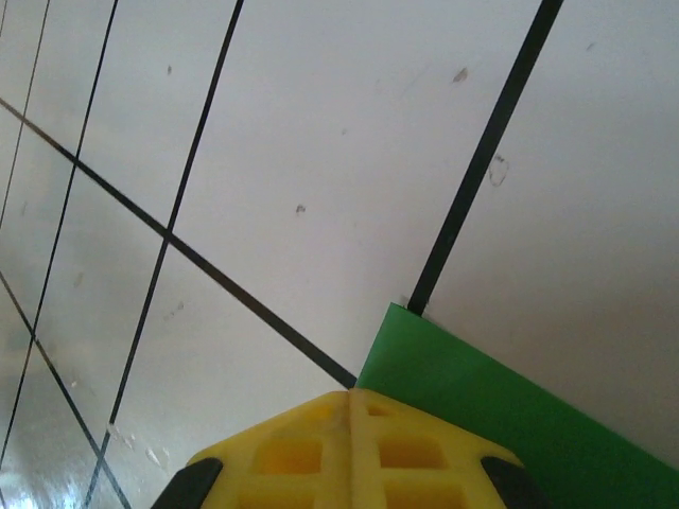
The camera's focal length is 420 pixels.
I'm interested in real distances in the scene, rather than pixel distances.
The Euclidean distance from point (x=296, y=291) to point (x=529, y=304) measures 2.3 in.
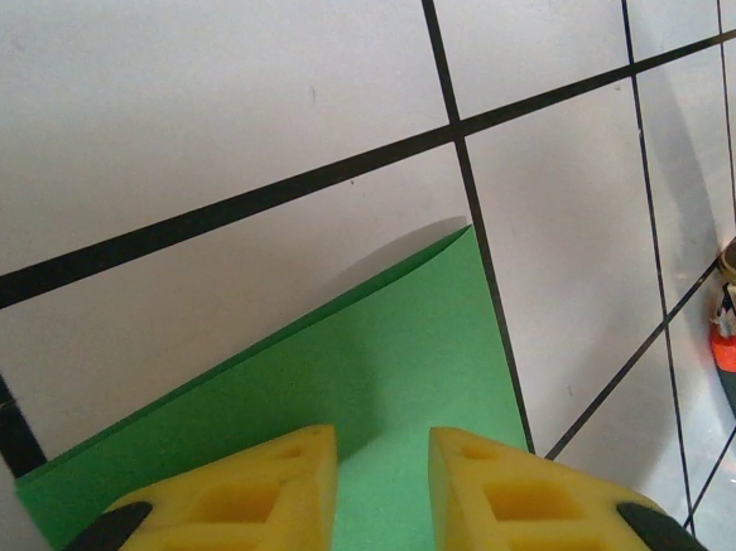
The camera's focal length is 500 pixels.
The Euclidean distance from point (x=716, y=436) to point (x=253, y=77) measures 11.0 in.
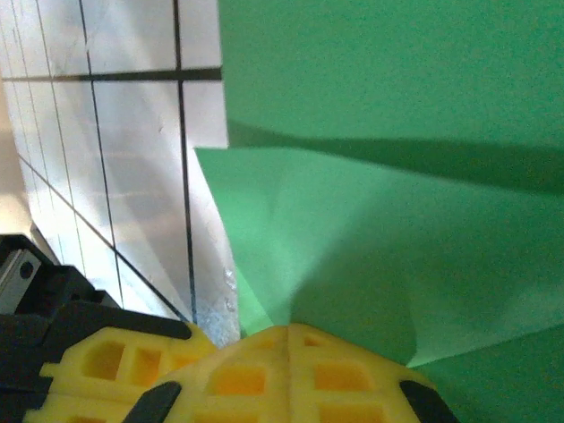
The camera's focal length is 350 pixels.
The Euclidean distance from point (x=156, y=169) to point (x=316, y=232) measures 3.6 in.
